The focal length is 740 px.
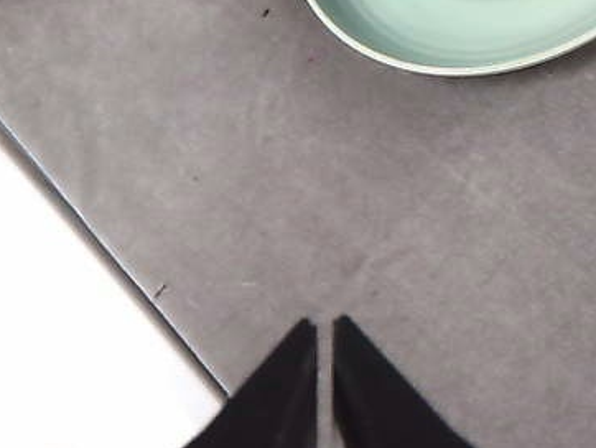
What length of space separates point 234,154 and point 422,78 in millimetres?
104

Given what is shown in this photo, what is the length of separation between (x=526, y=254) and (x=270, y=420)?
0.242 meters

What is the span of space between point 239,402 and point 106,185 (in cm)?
33.8

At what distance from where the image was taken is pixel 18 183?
44.0 centimetres

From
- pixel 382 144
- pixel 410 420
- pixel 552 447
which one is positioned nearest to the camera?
pixel 410 420

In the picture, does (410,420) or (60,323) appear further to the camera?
(60,323)

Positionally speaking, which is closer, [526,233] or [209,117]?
[526,233]

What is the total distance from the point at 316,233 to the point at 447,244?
0.063 m

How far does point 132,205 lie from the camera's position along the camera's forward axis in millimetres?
404

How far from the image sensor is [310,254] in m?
0.353

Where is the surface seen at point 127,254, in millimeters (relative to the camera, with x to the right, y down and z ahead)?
(-90, 16, 397)

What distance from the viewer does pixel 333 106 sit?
1.204 feet

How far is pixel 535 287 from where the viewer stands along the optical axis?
0.306 meters

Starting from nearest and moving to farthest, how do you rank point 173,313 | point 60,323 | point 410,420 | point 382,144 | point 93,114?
point 410,420 → point 382,144 → point 173,313 → point 60,323 → point 93,114

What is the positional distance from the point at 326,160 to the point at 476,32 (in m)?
0.093

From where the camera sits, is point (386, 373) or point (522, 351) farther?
point (522, 351)

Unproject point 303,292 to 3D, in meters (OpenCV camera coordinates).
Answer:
(0.003, 0.032, 0.350)

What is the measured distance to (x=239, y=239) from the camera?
1.217ft

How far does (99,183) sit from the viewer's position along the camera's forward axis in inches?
16.41

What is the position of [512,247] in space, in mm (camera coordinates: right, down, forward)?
(91, 10, 314)

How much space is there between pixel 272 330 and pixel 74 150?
0.550ft

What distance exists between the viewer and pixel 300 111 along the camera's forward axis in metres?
0.374

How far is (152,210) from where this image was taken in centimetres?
39.7
